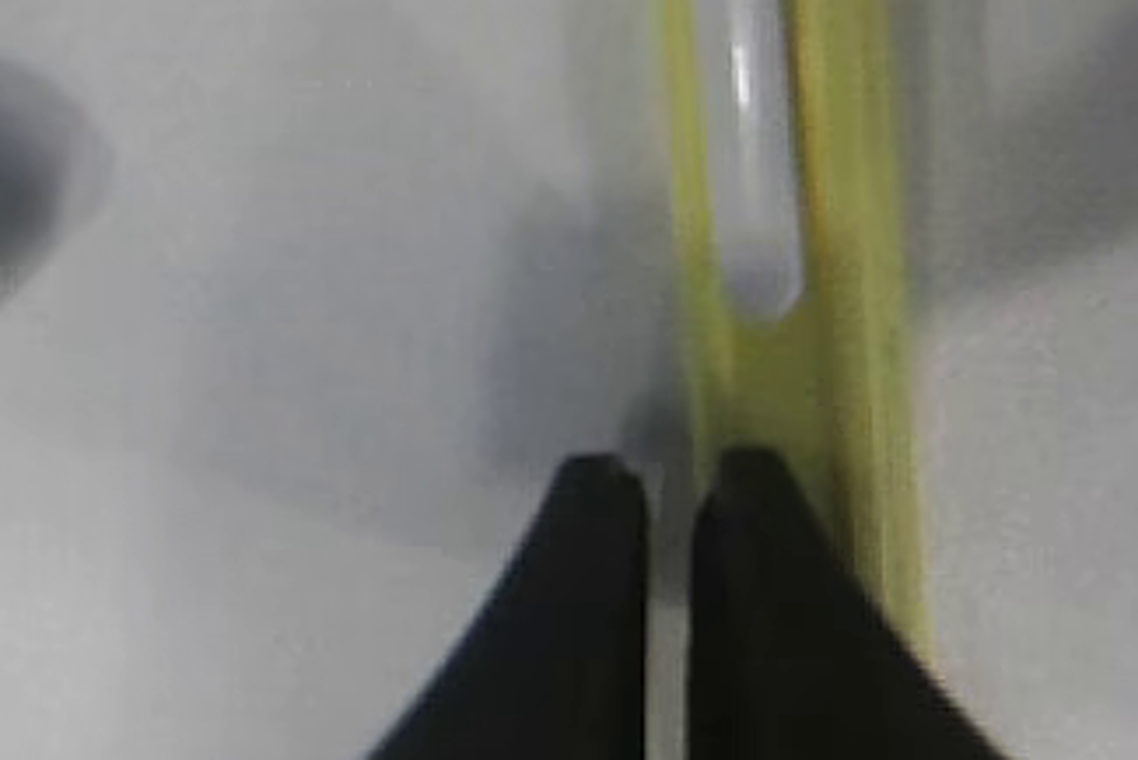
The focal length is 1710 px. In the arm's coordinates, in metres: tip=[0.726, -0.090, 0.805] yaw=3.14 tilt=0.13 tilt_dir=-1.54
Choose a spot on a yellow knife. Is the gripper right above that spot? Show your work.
Yellow knife: at (796, 215)
Spot straight below the gripper: (652, 451)
Error right in the picture ≈ 0.010 m
Error up in the picture ≈ 0.020 m
Picture right, in the arm's axes = (cos(yaw), sin(yaw)) = (cos(3.14), sin(3.14)) = (-1.000, 0.002)
Picture up, in the arm's axes = (-sin(yaw), cos(yaw)) = (-0.002, -1.000)
Move = error right * picture right + error up * picture up = 0.010 * (-1.000, 0.002) + 0.020 * (-0.002, -1.000) = (-0.010, -0.020) m
New position = tip + move = (0.726, -0.090) + (-0.010, -0.020) = (0.716, -0.110) m
Length of the move = sqrt((-0.010)^2 + (-0.020)^2) = 0.022 m
Lined up (within 0.02 m)? 0.022 >= 0.02, so no
